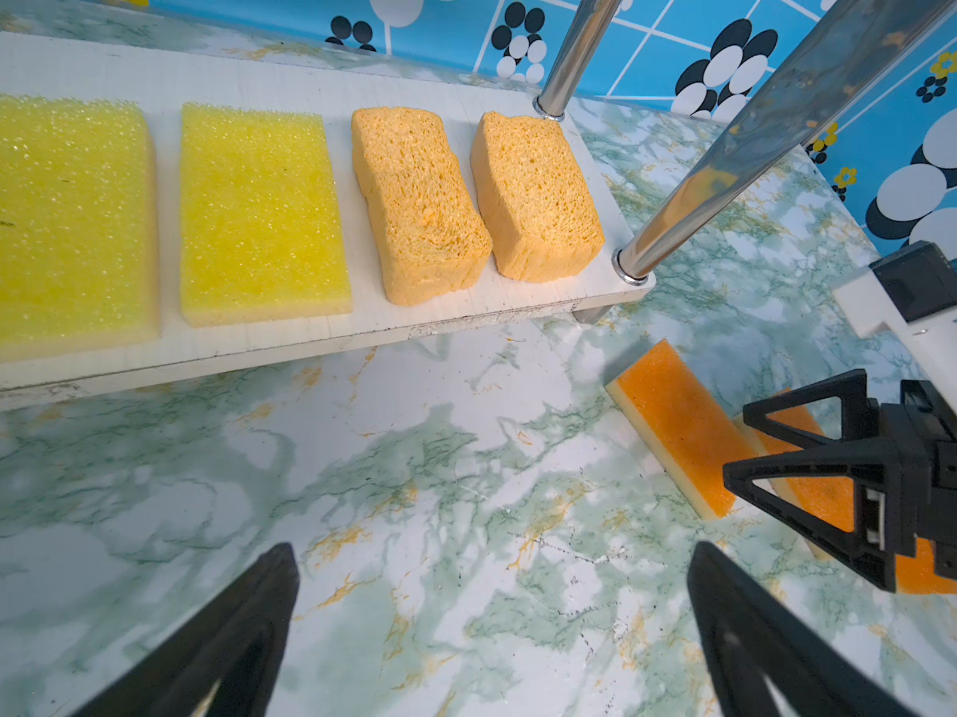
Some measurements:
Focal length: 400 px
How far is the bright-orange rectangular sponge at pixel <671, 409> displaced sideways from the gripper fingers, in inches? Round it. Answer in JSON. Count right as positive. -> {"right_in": 6}
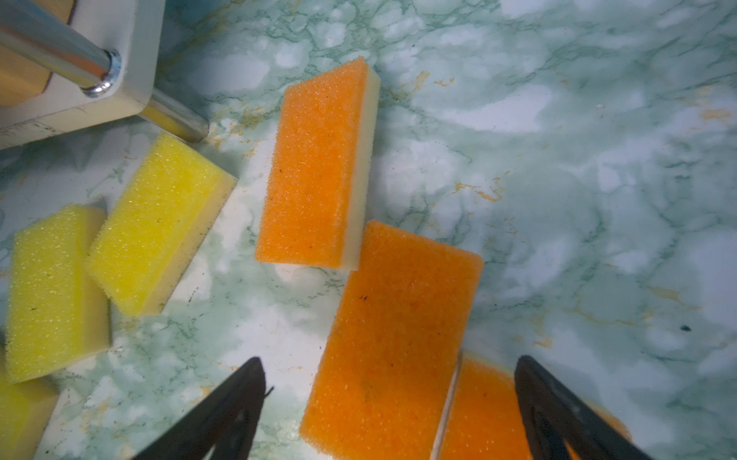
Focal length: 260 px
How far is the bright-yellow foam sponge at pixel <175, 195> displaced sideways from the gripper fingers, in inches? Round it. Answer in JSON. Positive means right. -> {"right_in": -6}
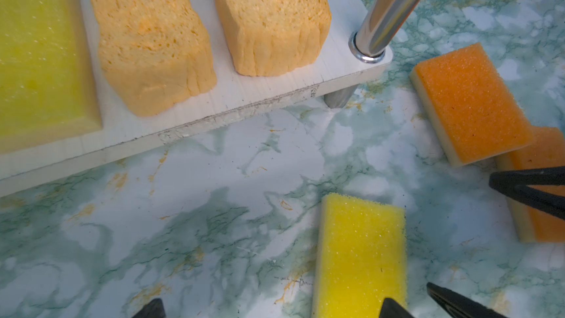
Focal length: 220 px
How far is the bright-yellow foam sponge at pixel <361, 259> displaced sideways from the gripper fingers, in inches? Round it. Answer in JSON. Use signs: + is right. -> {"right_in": 3}
